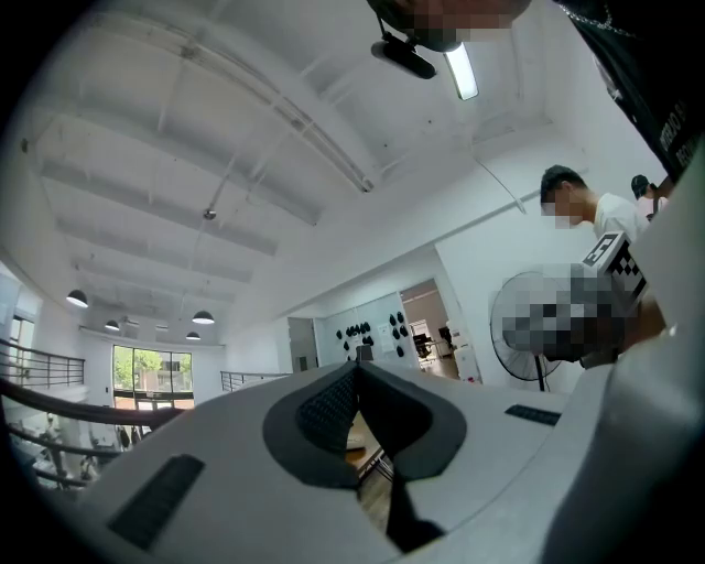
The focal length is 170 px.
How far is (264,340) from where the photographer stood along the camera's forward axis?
143.41 inches

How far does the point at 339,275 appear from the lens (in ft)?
7.58

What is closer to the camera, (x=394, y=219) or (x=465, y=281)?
(x=465, y=281)

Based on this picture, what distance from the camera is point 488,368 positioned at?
113.5 cm

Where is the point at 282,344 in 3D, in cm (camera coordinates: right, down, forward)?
(-164.0, 145.9, 350.1)

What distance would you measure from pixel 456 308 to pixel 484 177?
2.40 metres

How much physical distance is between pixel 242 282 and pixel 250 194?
9.597ft

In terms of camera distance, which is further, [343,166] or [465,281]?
[343,166]

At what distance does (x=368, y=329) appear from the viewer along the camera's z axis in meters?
3.99

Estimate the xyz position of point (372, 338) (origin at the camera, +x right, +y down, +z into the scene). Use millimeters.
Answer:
(447, 1400, 3862)

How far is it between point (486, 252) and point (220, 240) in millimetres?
4331

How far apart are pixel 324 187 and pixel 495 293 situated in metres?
2.64

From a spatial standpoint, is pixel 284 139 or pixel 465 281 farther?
pixel 284 139

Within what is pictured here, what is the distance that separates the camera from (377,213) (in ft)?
7.06

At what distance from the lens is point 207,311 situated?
4.62 metres

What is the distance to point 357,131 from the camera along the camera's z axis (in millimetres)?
1605

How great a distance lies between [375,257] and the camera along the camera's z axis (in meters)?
2.03

